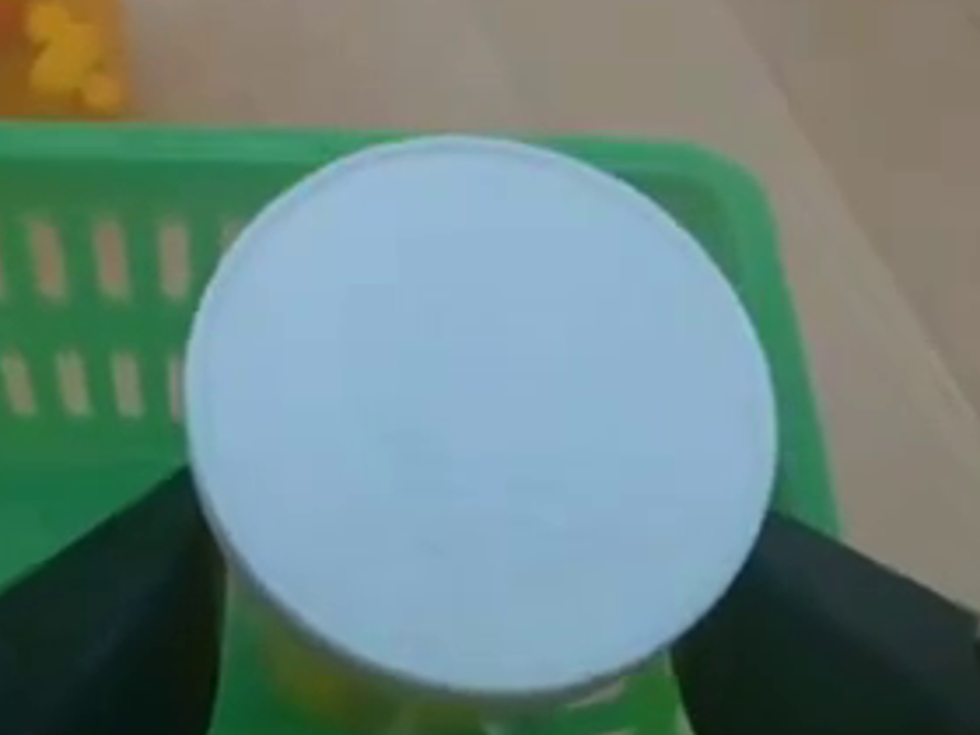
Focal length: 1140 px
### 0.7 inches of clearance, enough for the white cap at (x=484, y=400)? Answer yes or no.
No

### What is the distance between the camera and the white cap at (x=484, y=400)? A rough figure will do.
About 3 inches

